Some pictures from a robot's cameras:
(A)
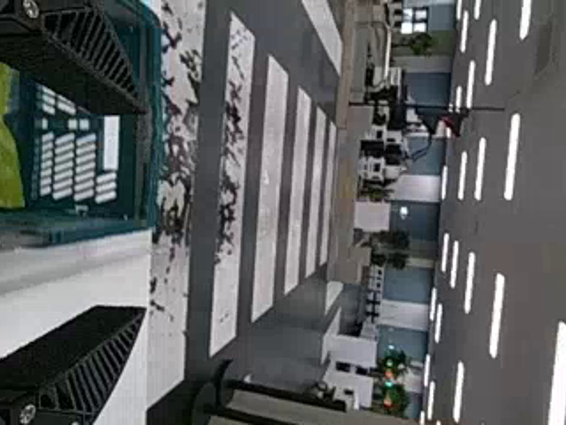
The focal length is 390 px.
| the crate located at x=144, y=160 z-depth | 37 cm |
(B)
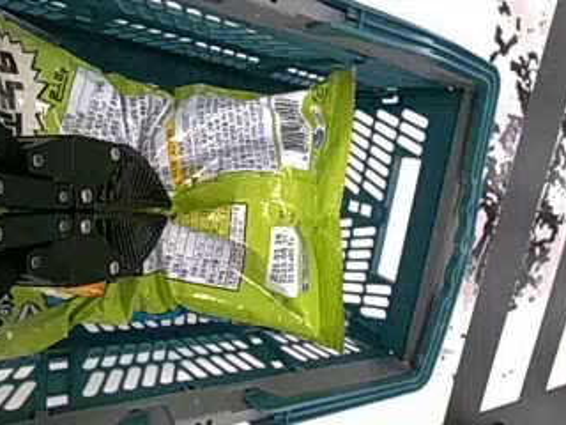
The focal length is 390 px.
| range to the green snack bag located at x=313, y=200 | 24 cm |
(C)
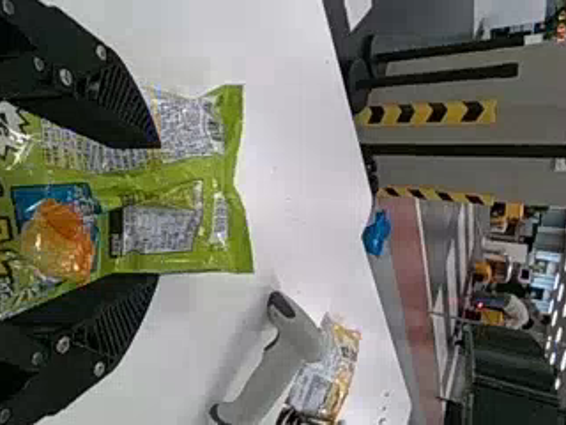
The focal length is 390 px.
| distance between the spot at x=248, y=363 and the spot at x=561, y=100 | 228 cm |
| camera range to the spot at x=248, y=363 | 46 cm |
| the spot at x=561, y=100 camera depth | 199 cm |
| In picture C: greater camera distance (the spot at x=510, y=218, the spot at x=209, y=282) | The spot at x=510, y=218 |
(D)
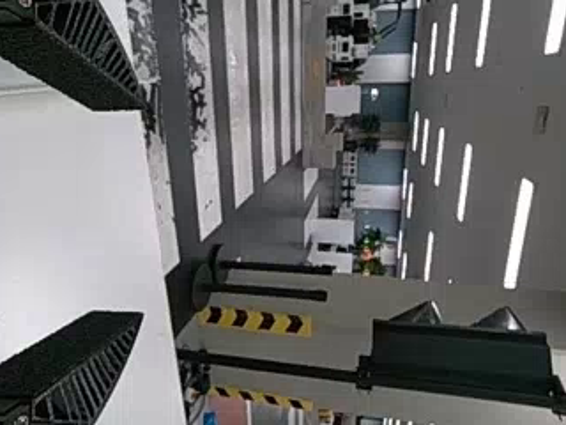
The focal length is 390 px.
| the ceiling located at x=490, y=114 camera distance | 506 cm |
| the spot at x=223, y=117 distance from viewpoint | 300 cm |
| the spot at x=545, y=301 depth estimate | 273 cm |
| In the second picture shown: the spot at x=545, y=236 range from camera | 209 cm |
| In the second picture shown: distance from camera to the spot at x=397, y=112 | 31 cm |
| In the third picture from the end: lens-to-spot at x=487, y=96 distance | 26 cm |
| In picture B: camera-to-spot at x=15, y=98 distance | 18 cm |
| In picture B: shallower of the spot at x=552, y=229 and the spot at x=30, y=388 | The spot at x=30, y=388 |
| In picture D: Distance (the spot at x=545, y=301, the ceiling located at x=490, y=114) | 317 cm |
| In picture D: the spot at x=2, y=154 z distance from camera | 38 cm |
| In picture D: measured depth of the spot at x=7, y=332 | 40 cm |
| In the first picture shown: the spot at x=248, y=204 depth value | 299 cm |
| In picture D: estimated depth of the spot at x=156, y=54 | 200 cm |
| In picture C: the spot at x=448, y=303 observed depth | 696 cm |
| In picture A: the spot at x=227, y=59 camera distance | 244 cm |
